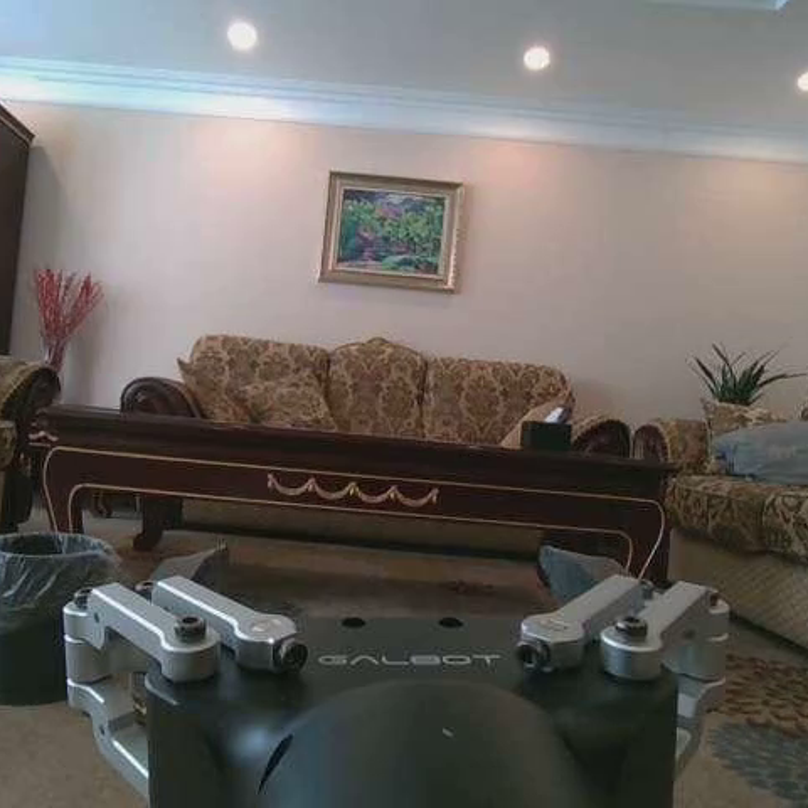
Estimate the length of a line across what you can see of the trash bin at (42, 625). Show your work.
True size ≈ 32.4 cm
Endpoints: (42, 534), (42, 702)
Apparent size = 702 - 534 = 168 px
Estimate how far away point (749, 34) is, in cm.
308.8
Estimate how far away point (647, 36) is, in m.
3.17
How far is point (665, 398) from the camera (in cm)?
383.9
